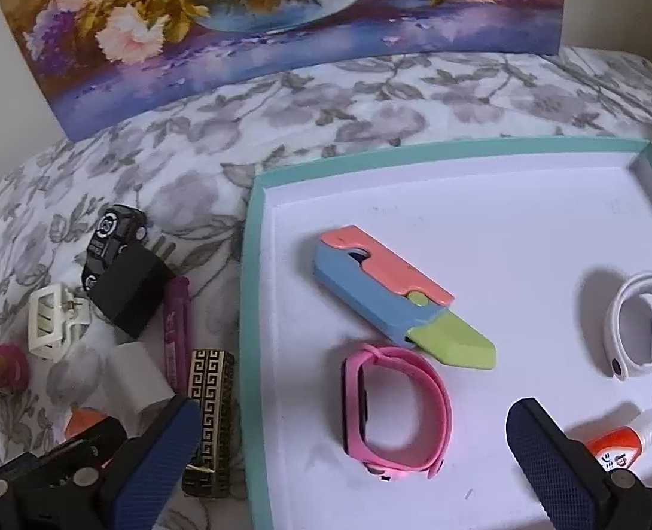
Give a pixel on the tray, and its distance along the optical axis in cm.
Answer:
(249,325), 17.8 cm

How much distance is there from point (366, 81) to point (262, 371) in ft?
0.863

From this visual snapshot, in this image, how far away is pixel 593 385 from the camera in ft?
0.487

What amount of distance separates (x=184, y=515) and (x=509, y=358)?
197 mm

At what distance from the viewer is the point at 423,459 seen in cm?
15.2

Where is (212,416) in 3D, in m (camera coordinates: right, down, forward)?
(-0.060, 0.076, 0.170)

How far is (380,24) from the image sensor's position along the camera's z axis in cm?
29.8

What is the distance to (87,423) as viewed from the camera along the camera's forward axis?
171 mm

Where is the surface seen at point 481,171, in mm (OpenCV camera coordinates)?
(102, -64, 223)

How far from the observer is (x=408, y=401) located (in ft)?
0.549

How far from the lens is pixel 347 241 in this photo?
0.193 meters

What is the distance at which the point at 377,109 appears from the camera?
0.898ft

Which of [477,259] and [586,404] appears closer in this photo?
[586,404]

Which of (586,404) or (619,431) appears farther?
(586,404)

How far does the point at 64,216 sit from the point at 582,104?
20.16 inches

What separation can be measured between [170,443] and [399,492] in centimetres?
11.6

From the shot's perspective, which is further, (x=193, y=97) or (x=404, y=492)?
(x=193, y=97)

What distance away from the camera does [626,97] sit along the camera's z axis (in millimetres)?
255
